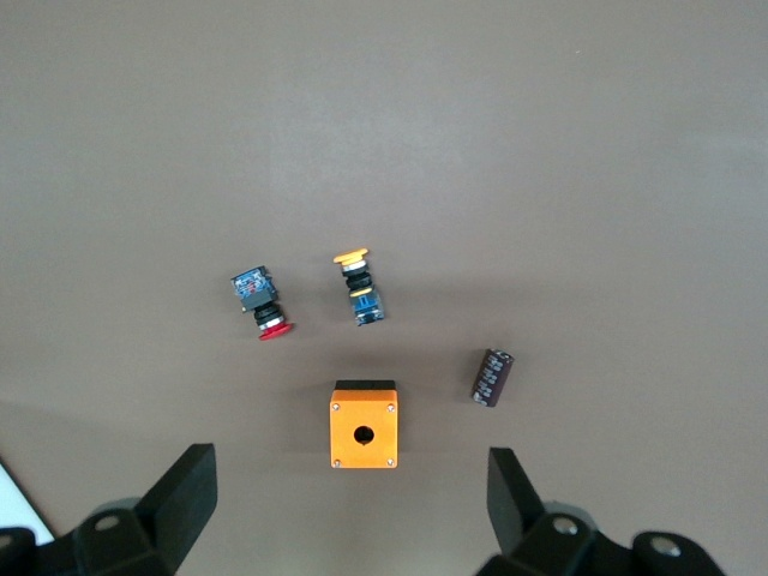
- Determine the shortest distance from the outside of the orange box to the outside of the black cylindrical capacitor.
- approximately 8.9 centimetres
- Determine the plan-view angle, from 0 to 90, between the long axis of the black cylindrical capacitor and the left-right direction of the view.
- approximately 67 deg
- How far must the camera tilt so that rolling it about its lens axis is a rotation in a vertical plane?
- approximately 80 deg
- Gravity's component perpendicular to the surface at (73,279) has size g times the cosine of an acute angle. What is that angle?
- approximately 0 deg
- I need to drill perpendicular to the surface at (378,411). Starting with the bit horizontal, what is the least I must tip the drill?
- approximately 84 deg
